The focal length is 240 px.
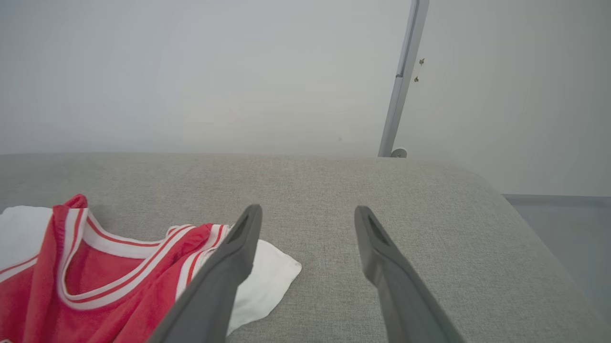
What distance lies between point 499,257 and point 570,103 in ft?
1.971

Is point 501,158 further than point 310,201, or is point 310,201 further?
point 501,158

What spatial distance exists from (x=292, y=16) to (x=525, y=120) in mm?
619

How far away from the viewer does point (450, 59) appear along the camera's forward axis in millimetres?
498

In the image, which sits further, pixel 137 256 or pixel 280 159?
pixel 280 159

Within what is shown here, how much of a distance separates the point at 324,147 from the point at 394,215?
0.303 metres

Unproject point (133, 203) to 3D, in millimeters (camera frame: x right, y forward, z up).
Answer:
(-214, 290, -42)

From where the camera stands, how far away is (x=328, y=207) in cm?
29.1

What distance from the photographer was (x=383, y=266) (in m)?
0.079

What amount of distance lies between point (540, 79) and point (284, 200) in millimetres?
659

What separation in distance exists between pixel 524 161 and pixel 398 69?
0.489 m

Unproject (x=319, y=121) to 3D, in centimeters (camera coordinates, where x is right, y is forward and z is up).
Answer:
(3.0, 52.5, 10.8)

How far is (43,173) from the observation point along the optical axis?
1.156 ft

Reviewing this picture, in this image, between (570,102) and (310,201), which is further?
(570,102)

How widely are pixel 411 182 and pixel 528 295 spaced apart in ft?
0.576

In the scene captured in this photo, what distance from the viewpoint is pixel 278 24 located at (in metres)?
0.417

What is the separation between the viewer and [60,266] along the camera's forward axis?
0.202 meters

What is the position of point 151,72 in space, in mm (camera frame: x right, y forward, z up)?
(-302, 455, 191)

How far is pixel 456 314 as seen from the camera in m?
0.196

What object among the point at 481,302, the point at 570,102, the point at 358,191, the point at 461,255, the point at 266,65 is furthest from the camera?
the point at 570,102

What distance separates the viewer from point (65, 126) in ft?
1.686

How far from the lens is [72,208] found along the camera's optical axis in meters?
0.243

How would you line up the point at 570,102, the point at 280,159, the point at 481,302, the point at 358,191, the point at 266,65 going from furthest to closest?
the point at 570,102 → the point at 266,65 → the point at 280,159 → the point at 358,191 → the point at 481,302
